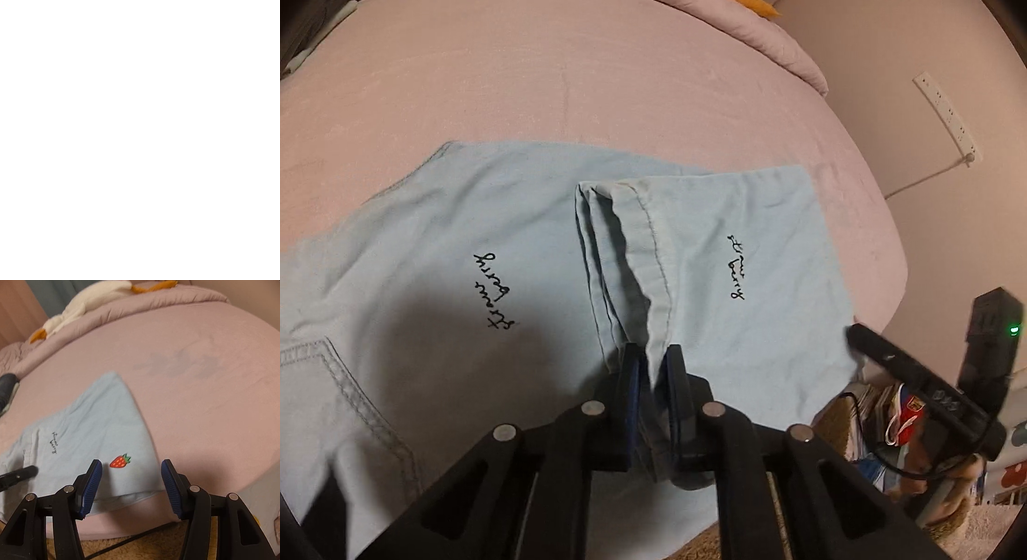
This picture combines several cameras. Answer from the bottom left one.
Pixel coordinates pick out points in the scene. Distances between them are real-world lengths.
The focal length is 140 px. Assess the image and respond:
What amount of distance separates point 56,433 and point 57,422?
0.022 m

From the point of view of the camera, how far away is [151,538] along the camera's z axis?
122mm

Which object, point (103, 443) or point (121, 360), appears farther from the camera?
point (121, 360)

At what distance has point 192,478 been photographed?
128mm

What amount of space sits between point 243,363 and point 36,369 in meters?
0.770

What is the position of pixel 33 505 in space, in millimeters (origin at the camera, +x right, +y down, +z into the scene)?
(-59, 47, 48)

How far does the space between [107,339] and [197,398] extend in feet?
1.141

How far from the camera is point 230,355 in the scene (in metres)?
0.205

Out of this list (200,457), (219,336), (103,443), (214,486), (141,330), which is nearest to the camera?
(214,486)

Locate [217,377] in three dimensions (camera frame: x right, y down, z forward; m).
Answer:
(0.121, -0.067, 0.186)

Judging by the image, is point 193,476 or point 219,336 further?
point 219,336

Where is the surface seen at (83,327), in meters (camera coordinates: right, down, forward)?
(-0.241, -0.409, 0.468)

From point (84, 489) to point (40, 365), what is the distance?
2.247 feet

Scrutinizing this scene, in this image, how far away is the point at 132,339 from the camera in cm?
32.4

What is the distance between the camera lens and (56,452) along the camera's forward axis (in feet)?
0.594

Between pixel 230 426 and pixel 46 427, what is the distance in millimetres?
289

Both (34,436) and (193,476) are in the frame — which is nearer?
(193,476)

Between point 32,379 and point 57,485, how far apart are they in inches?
20.03

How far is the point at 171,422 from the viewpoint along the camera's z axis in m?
0.167

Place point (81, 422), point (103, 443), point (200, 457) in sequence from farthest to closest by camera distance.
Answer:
point (81, 422), point (103, 443), point (200, 457)

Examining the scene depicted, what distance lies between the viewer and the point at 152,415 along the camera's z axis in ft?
0.589

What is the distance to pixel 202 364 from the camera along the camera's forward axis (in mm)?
208

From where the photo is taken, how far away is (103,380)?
202 millimetres
